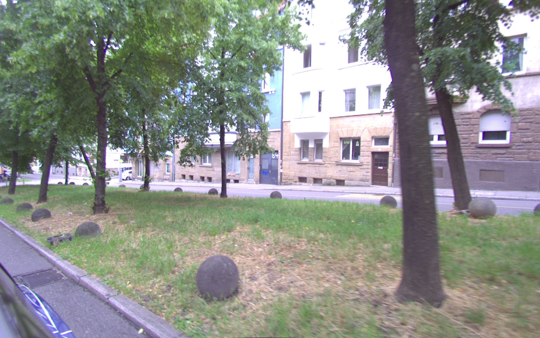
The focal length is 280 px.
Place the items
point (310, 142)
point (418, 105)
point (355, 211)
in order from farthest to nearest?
point (310, 142), point (355, 211), point (418, 105)

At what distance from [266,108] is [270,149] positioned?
2196 millimetres

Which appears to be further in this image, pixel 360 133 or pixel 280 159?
pixel 280 159

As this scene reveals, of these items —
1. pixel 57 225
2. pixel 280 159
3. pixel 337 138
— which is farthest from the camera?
pixel 280 159

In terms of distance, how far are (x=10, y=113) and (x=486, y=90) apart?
25.2 meters

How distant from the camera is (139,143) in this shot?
1786 cm

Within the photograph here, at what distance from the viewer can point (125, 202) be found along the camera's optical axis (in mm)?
10455

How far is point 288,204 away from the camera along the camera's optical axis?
7.88 meters

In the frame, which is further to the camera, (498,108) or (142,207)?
(498,108)

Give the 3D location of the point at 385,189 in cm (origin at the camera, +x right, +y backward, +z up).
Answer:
(692, -1624, -118)

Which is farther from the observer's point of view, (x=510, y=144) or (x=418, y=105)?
(x=510, y=144)

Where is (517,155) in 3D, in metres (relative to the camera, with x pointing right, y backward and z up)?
(11.90, -13.28, 0.60)

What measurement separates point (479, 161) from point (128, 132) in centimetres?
1782

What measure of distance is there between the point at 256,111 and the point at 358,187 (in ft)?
31.9

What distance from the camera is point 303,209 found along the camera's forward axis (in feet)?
23.5

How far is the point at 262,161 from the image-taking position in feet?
79.6

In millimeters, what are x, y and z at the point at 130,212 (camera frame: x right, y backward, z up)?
(-3935, -8163, -1265)

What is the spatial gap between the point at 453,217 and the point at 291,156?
16465 millimetres

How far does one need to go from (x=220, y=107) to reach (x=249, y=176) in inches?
630

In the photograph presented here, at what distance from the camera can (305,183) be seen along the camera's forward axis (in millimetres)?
21107

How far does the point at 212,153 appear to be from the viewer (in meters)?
13.2

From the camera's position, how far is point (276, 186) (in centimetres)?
2184

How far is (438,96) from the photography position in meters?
6.69
